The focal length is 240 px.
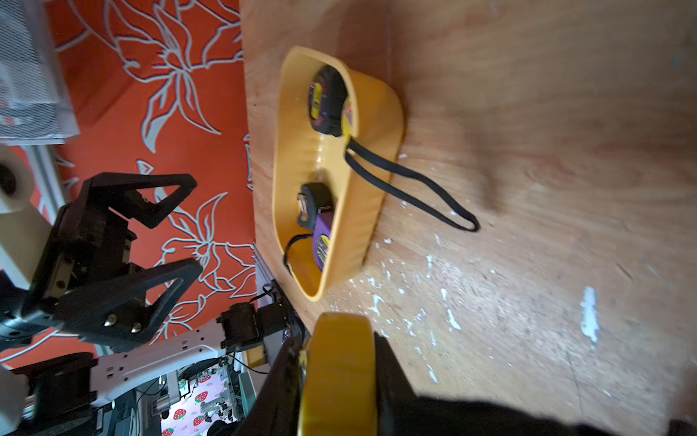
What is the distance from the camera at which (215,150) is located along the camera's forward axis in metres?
0.70

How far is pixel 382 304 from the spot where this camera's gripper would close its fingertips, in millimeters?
199

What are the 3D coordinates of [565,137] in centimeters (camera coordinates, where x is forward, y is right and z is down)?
(13.1, 12.1, -3.7)

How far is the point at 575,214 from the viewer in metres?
0.13

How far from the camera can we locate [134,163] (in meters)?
0.61

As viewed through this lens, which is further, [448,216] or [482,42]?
[448,216]

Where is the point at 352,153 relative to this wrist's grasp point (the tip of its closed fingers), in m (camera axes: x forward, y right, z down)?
(0.093, 0.008, -0.093)

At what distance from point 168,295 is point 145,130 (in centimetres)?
58.3

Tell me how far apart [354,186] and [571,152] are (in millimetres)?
135

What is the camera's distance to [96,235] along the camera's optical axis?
0.20 metres

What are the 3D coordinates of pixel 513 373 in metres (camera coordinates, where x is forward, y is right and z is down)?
(0.169, 0.120, 0.104)

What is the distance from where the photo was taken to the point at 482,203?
0.564ft

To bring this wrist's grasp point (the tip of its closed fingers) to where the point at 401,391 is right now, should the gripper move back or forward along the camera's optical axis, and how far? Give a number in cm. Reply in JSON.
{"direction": "back", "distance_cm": 2.9}

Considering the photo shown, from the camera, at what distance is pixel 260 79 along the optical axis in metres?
0.54

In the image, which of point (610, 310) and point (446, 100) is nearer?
point (610, 310)

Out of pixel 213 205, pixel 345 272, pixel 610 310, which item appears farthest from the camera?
pixel 213 205

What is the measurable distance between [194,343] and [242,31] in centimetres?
66.4

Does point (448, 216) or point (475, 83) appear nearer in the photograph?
point (475, 83)

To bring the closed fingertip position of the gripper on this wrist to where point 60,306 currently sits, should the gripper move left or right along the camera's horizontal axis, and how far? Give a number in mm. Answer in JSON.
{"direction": "left", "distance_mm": 183}

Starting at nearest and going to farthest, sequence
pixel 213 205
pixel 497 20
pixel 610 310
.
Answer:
pixel 610 310 → pixel 497 20 → pixel 213 205

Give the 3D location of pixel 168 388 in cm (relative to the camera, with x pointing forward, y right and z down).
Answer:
(83.8, -59.4, 56.4)

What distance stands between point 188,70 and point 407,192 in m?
0.67

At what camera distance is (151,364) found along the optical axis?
419 millimetres

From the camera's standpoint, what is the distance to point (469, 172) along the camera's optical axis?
17.7cm

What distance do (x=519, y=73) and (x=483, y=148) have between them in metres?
0.04

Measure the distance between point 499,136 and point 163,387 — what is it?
3.802 ft

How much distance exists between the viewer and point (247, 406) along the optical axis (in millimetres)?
759
